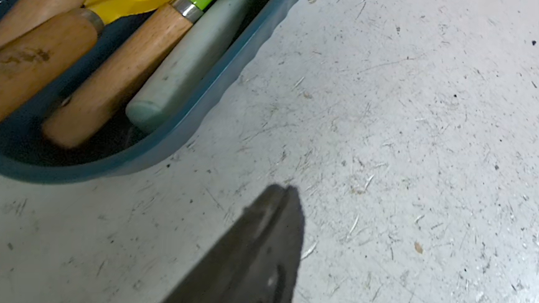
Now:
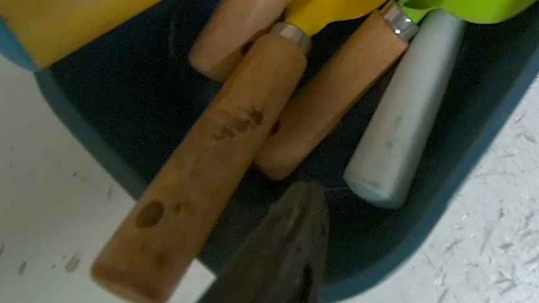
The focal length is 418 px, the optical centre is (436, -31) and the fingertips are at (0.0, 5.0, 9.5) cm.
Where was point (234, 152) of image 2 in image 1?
[19, 72]
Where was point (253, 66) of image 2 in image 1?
[45, 27]
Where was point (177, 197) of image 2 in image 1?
out of view
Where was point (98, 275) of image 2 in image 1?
out of view
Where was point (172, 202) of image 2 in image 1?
out of view
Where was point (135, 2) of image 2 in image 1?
out of view
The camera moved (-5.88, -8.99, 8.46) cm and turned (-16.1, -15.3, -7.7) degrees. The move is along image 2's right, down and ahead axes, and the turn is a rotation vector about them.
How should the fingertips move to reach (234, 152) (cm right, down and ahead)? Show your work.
In image 1: (19, 72)
Lens distortion: small
Without the rotation = (19, 72) rotated by (16.1, 15.3, 7.7) degrees = (200, -95)
Shift in y = -95 - 152 = -247 px
Pixels from centre = -95 - (-31) = -64 px
Depth = (focal length * move down - pixels from centre * move ahead) / shift = (418 * (-8.99) - (-64) * 8.46) / (-247) = (-3757.82 - (-541.44)) / (-247) = -3216.38 / (-247) = 13.0 cm
Right of the camera ~ -6.3 cm
Down from the camera ~ 5.4 cm
From the fingertips = (right, down, depth) - fingertips = (-6.3, 5.4, 13.0) - (0.0, 5.0, 9.5) = (-6.3, 0.4, 3.5) cm
Between the fingers? no
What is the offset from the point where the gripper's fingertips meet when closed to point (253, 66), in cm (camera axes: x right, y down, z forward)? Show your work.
In image 1: (45, 27)
Lens distortion: small
Without the rotation = (45, 27) rotated by (16.1, 15.3, 7.7) degrees = (215, -129)
Shift in y = -129 - 66 = -195 px
Pixels from centre = -129 - (-31) = -98 px
Depth = (focal length * move down - pixels from centre * move ahead) / shift = (418 * (-8.99) - (-98) * 8.46) / (-195) = (-3757.82 - (-829.08)) / (-195) = -2928.74 / (-195) = 15.0 cm
Right of the camera ~ -6.6 cm
Down from the camera ~ 3.3 cm
From the fingertips = (right, down, depth) - fingertips = (-6.6, 3.3, 15.0) - (0.0, 5.0, 9.5) = (-6.6, -1.7, 5.5) cm
Between the fingers? no
